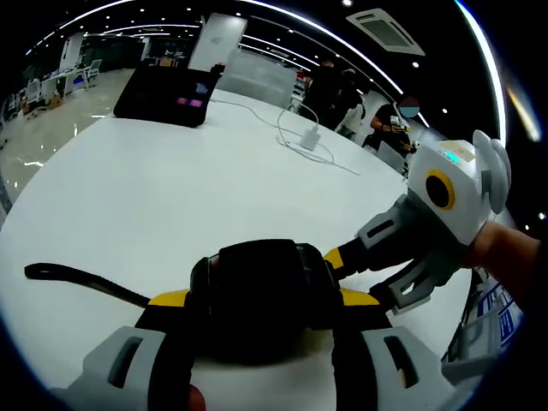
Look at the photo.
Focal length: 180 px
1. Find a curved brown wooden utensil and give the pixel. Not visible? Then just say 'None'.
None
2. Find any case and give the pixel. Not visible? Then just say 'None'.
column 266, row 288
